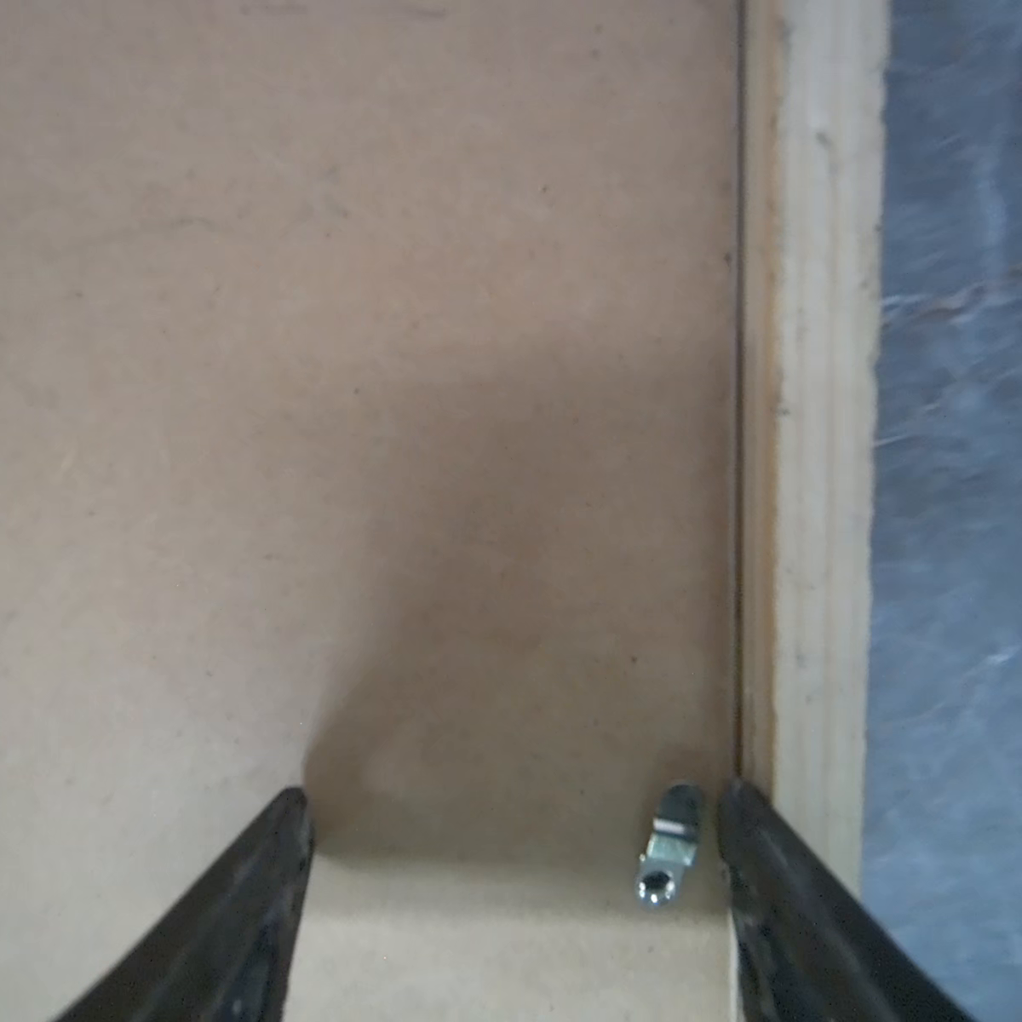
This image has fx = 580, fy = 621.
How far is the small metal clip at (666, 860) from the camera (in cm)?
9.4
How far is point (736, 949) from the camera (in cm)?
8.8
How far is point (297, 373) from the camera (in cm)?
8.8
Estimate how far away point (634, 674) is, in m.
0.09
